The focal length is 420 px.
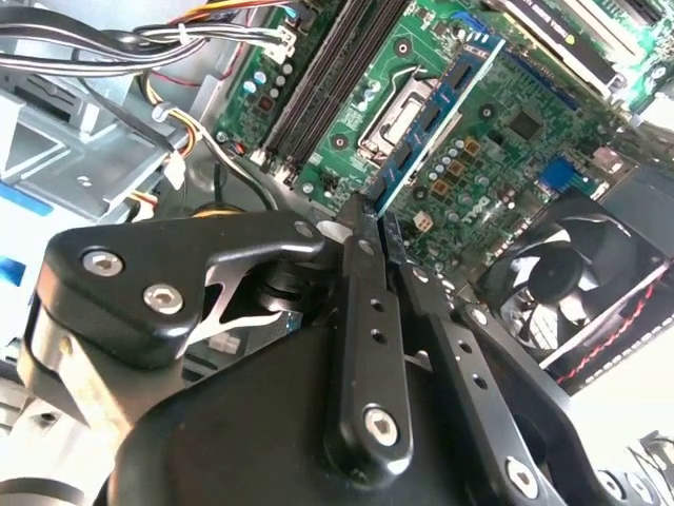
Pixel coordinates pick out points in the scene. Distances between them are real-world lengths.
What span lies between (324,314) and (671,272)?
0.185 m

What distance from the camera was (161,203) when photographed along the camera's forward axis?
1.098 feet

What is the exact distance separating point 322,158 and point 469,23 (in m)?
0.129

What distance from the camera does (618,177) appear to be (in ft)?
0.909

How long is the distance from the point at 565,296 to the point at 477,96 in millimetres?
146

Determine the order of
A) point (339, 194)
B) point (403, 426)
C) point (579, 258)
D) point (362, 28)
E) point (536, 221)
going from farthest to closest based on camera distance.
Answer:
point (339, 194), point (536, 221), point (362, 28), point (579, 258), point (403, 426)

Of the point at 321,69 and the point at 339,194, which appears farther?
the point at 339,194

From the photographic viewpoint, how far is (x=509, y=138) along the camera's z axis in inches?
11.92

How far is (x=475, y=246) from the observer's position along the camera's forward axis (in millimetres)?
349

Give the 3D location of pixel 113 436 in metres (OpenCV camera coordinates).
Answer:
(-0.036, 0.030, 0.066)

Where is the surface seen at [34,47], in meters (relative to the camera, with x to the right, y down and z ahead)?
(-0.143, -0.096, 0.196)

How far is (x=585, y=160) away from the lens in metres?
0.298

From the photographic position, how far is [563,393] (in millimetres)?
101

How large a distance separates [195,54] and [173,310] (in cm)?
26.6

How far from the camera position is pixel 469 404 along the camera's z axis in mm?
77

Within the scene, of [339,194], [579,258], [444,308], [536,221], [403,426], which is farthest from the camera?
[339,194]

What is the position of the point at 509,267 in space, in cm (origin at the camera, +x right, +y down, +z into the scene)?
(12.1, 1.2, 29.1)

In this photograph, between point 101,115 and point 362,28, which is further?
point 101,115

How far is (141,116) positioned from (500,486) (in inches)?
11.93

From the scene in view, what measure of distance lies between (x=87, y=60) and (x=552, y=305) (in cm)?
28.5

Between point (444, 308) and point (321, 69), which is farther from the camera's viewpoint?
point (321, 69)

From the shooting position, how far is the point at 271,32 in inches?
9.29

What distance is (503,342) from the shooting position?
11.3cm
